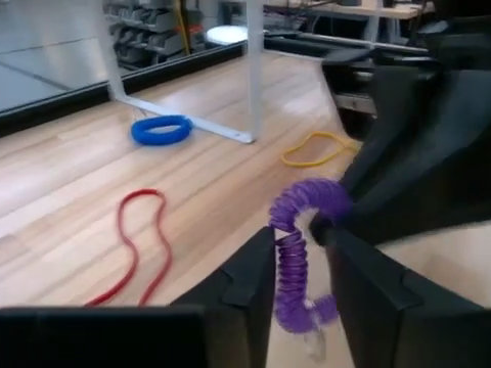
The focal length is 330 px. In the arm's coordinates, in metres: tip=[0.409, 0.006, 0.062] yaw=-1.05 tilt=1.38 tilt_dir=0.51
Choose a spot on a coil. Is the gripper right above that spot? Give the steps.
Coil: at (292, 270)
Where the gripper would land: (304, 244)
Error right in the image ≈ -0.004 m
Error up in the image ≈ -0.009 m
Image right, in the arm's axes = (cos(yaw), sin(yaw)) = (cos(-1.05), sin(-1.05)) = (0.498, -0.867)
Image up, in the arm's axes = (-sin(yaw), cos(yaw)) = (0.867, 0.498)
Move = error right × image right + error up × image up = -0.004 × (0.498, -0.867) + (-0.009) × (0.867, 0.498) = (-0.010, -0.001) m
Goal = tip + move = (0.409, 0.006) + (-0.010, -0.001) = (0.399, 0.005) m
Length of the move = √((-0.010)² + (-0.001)²) = 0.010 m
Lined up (within 0.02 m)? 0.010 < 0.02, so yes
